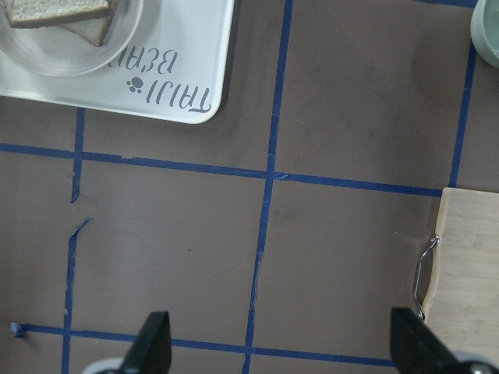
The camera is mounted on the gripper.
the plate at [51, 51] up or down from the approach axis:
up
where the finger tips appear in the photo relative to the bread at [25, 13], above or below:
below
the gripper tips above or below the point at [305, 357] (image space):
above
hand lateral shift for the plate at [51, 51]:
10.2 inches left
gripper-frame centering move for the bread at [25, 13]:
10.1 inches left, 8.6 inches up
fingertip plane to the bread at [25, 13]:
9.9 inches
